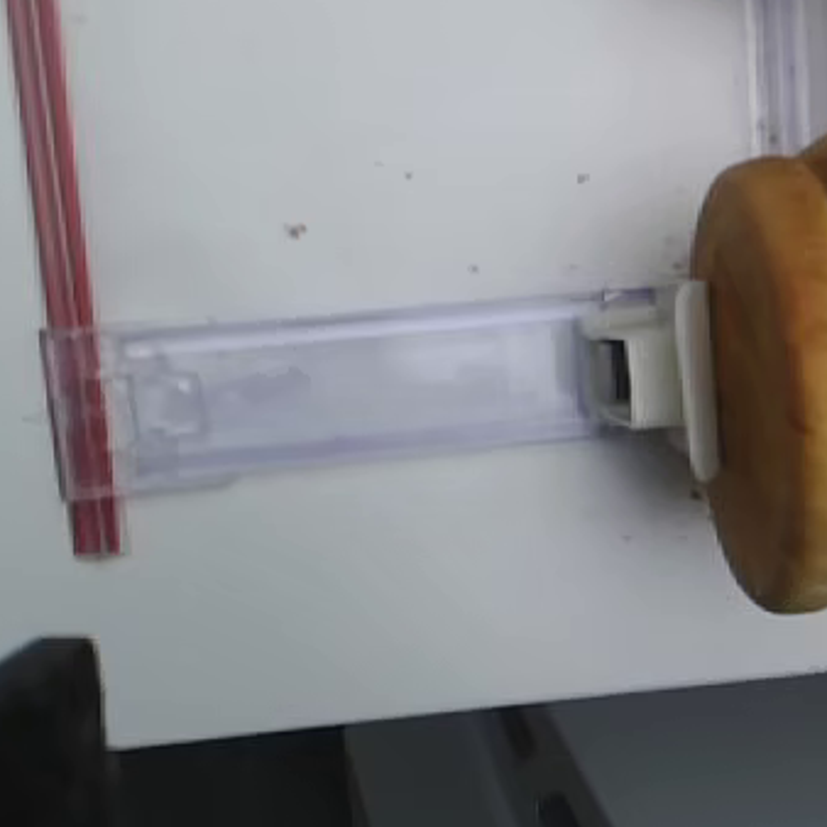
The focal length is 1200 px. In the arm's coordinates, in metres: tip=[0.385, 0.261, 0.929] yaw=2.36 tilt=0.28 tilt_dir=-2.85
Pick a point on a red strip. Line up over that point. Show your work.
Red strip: at (64, 314)
Spot straight below the gripper: (396, 469)
Gap right in the picture ≈ -0.074 m
Gap up in the picture ≈ 0.036 m
Picture right, in the arm's axes = (cos(yaw), sin(yaw)) = (cos(2.36), sin(2.36)) = (-0.710, 0.704)
Picture up, in the arm's axes = (-sin(yaw), cos(yaw)) = (-0.704, -0.710)
Move = gap right × picture right + gap up × picture up = -0.074 × (-0.710, 0.704) + 0.036 × (-0.704, -0.710) = (0.027, -0.078) m
New position = tip + move = (0.385, 0.261) + (0.027, -0.078) = (0.412, 0.183) m
Distance to move = √(0.027² + (-0.078)²) = 0.083 m
Lined up before the move (within 0.02 m)? 0.083 ≥ 0.02, so no
